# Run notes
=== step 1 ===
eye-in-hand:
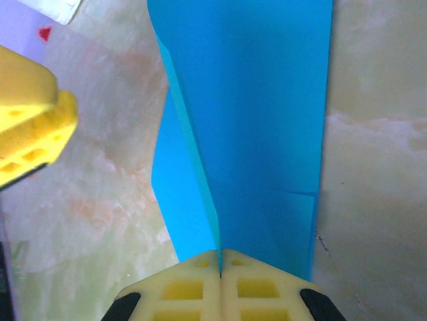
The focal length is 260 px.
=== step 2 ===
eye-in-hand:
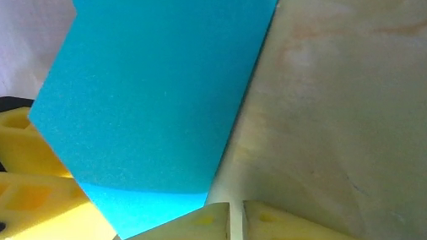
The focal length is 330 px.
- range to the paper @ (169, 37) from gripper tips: 54 millimeters
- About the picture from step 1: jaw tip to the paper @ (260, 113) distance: 60 millimeters
